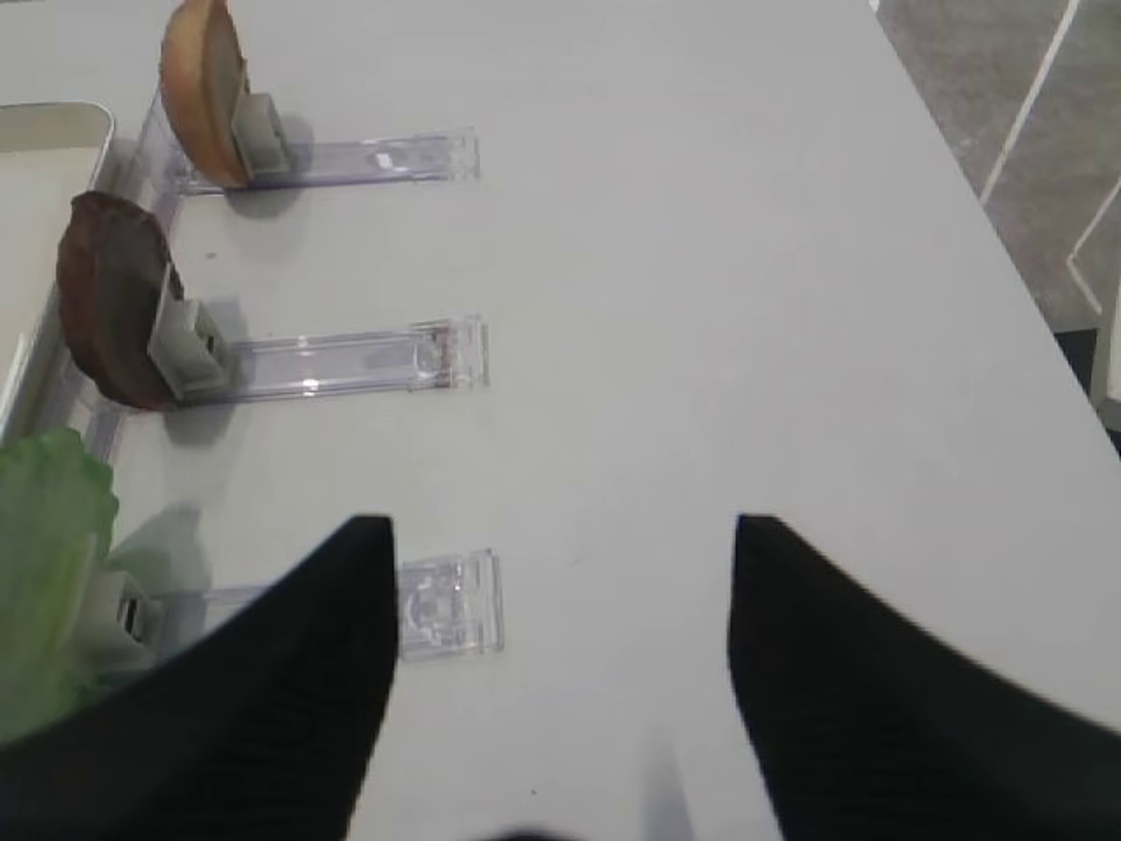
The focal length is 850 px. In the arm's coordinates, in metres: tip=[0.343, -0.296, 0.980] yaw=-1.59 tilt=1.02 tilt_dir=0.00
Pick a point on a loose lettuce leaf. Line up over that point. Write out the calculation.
Loose lettuce leaf: pixel (44, 561)
Spot straight below the gripper: (578, 840)
Error right in the image ~ -0.169 m
Error up in the image ~ 0.071 m
Image right, in the arm's axes = (cos(yaw), sin(yaw)) = (cos(-1.59), sin(-1.59)) = (-0.019, -1.000)
Image up, in the arm's axes = (-sin(yaw), cos(yaw)) = (1.000, -0.019)
Move = error right * image right + error up * image up = -0.169 * (-0.019, -1.000) + 0.071 * (1.000, -0.019) = (0.074, 0.168) m
New position = tip + move = (0.343, -0.296) + (0.074, 0.168) = (0.417, -0.128) m
Distance to move = sqrt(0.074**2 + 0.168**2) = 0.184 m
Lined up to begin with (within 0.02 m)? 0.184 >= 0.02, so no
